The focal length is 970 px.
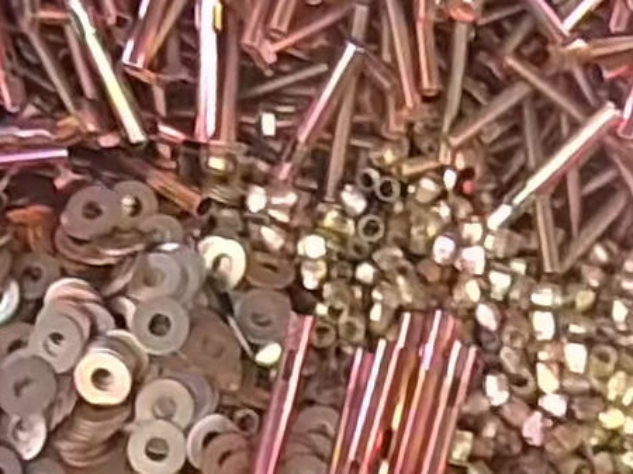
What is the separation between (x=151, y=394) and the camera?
0.428 meters

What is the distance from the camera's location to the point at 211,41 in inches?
18.23

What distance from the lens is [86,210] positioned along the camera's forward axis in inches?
18.31

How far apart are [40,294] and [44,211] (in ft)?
0.197

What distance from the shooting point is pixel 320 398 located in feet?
1.497

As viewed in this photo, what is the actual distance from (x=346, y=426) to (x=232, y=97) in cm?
16.7

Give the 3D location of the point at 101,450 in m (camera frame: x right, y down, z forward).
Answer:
(-0.093, 0.092, 0.426)

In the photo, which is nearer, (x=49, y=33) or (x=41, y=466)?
(x=41, y=466)

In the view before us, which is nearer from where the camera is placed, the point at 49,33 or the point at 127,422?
the point at 127,422

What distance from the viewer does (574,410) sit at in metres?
0.450

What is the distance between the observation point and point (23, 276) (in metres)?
0.442

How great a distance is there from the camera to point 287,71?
493 mm

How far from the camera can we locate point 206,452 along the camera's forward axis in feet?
1.417

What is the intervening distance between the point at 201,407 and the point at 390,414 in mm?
83

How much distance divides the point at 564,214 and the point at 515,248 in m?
0.039

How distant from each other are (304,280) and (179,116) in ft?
0.359

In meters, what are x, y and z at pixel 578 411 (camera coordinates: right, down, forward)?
(0.120, 0.079, 0.450)

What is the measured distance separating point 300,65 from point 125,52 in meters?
0.091

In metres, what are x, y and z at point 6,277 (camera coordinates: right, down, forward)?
(-0.140, 0.018, 0.440)

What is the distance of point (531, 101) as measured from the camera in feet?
1.605
